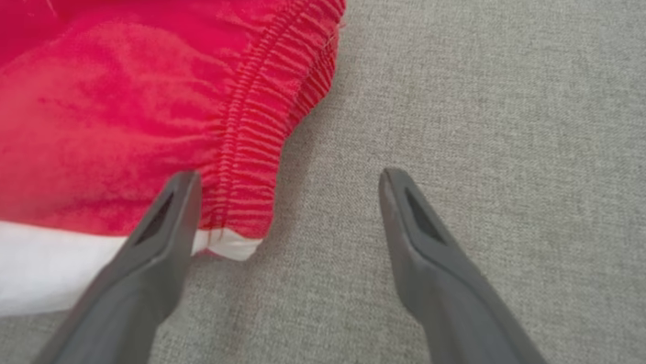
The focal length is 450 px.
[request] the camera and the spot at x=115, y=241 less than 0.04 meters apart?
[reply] no
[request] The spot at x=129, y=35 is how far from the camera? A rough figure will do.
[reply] 11 centimeters
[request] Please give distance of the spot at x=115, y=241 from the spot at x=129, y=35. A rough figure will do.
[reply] 5 centimeters
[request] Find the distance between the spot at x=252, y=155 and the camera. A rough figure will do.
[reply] 12 centimeters
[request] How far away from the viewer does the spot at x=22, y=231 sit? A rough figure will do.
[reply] 10 centimeters
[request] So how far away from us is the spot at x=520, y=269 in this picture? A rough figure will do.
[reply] 14 centimeters
